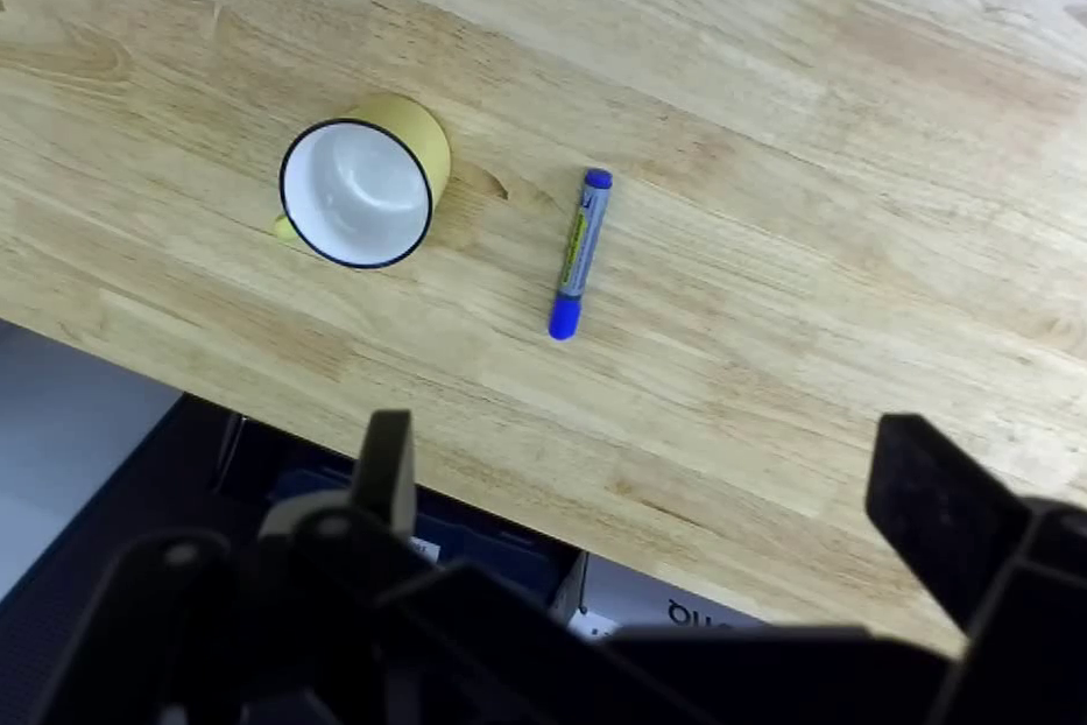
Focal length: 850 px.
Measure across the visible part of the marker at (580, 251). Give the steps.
Real span ≈ 13.0 cm
Edge pixels: (559, 340), (601, 169)
Apparent span = √((601 − 559)² + (340 − 169)²) = 176 px
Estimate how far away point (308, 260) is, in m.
0.650
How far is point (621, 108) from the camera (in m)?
0.552
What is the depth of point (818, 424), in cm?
64.0
